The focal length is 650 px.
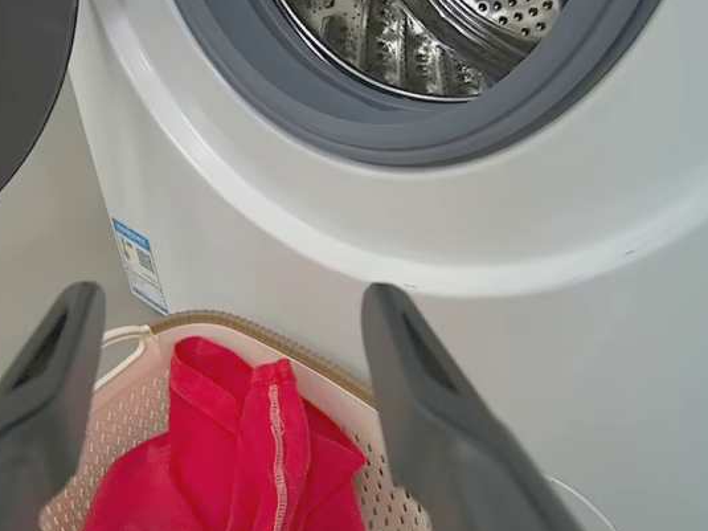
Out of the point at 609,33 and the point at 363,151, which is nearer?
the point at 609,33

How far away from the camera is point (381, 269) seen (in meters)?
0.456

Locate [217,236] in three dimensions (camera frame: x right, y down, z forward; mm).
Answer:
(-115, -24, 545)

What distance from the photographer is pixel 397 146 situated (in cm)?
40.1

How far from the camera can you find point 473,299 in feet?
1.335

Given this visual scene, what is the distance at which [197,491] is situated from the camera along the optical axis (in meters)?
0.474

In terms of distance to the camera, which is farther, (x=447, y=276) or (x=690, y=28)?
(x=447, y=276)

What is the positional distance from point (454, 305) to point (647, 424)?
0.112m

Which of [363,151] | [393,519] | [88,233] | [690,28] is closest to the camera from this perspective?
[690,28]

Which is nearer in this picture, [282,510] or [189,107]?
[282,510]

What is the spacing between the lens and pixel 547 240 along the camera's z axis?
373 millimetres

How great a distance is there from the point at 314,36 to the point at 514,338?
0.273 metres

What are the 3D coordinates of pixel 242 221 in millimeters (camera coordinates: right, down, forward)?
(-87, -34, 510)

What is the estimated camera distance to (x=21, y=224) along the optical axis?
83.7cm

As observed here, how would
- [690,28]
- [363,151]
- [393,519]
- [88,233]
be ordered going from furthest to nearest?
[88,233] → [393,519] → [363,151] → [690,28]

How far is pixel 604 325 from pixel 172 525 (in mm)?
302

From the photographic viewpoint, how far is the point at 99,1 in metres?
0.481

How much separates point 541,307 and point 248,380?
0.242 metres

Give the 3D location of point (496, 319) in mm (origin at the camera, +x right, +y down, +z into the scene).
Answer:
(79, 30, 404)

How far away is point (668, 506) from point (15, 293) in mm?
694

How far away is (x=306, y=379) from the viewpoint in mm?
518

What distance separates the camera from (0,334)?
2.350 feet

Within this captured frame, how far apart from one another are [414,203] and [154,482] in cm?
28.4
